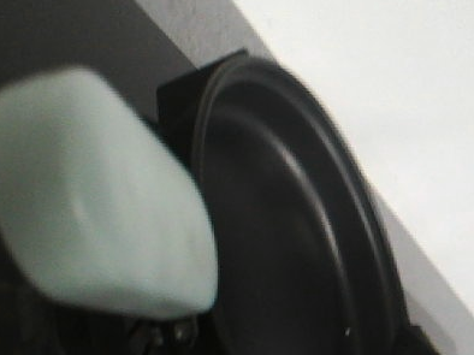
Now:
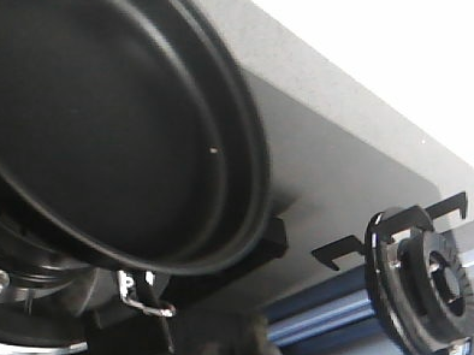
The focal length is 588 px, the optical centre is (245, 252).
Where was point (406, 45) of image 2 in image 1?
[460, 201]
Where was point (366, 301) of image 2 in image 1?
out of view
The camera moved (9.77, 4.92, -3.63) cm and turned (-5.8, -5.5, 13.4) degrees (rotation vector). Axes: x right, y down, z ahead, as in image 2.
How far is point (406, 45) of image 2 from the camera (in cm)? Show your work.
In image 1: (460, 201)
Lens distortion: small
Without the rotation = (460, 201) rotated by (5.8, 5.5, -13.4) degrees = (505, 79)
Shift in x = 505 - 406 = 99 px
Pixels from centre = 505 - 245 = 260 px
Depth = (focal length × move right - pixels from centre × move ahead) / shift = (588 × 9.77 - 260 × (-3.63)) / 99 = (5744.76 - (-943.8)) / 99 = 6688.56 / 99 = 67.6 cm
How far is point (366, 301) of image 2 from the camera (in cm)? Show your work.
In image 1: out of view, so can't triangulate
Estimated depth ≈ 50.5 cm
